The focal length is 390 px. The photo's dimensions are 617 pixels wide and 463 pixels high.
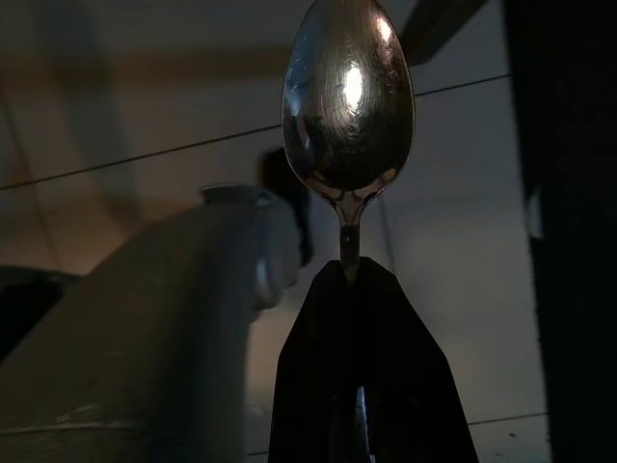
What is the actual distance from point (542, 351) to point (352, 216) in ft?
2.18

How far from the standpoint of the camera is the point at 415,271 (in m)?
0.63

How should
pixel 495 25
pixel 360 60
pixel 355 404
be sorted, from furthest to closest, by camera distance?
pixel 495 25 > pixel 360 60 > pixel 355 404

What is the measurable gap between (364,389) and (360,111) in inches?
2.70

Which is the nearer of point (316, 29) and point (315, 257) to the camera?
point (316, 29)

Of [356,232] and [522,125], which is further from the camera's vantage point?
[522,125]

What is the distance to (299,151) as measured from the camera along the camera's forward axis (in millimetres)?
111

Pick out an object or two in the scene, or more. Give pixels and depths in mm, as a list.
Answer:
- shiny spoon [347,97]: 103 mm

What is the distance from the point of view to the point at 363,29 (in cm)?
10.0

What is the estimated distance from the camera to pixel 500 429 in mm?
659

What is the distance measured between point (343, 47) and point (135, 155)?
61.8cm

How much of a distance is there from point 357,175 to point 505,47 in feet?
1.90

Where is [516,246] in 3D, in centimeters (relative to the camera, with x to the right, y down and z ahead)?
(31.8, 2.9, 60.8)

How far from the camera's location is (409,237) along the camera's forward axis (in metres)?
0.62

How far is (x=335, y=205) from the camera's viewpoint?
11.2 centimetres

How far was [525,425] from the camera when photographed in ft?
2.14

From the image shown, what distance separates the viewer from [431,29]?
0.40 meters

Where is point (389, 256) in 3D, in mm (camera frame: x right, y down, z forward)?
(126, 45, 627)
